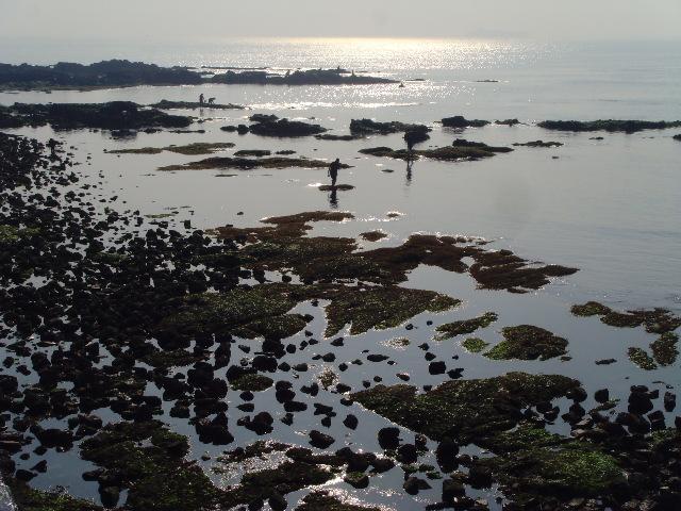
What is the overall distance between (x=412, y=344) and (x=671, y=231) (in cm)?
4090

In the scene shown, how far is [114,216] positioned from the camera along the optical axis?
220 feet

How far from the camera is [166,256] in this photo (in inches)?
2124

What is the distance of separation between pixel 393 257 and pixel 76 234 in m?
26.8

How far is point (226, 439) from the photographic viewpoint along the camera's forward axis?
2900 centimetres

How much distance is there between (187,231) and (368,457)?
39965 mm

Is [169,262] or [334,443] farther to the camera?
[169,262]

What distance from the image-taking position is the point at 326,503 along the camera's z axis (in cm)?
2494

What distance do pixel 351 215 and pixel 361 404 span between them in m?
42.3

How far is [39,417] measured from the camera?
30.3 meters

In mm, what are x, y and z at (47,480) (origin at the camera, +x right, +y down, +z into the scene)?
(-10915, 8380, 26078)

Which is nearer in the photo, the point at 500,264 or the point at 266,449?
the point at 266,449

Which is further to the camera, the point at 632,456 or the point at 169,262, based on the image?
the point at 169,262

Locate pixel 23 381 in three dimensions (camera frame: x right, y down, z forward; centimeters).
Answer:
(-1528, 609, 3381)

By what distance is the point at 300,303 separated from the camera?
45.5 metres

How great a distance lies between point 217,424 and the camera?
29781 millimetres

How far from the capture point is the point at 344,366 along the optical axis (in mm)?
35906

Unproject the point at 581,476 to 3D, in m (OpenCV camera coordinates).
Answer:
(8.82, 8.08, 25.62)

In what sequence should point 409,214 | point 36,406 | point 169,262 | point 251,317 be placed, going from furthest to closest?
point 409,214 → point 169,262 → point 251,317 → point 36,406

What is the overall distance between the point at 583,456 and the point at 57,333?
28.1 m

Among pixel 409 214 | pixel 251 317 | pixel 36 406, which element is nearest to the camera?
pixel 36 406

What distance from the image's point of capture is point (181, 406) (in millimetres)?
31406

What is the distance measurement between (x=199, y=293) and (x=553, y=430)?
25029mm
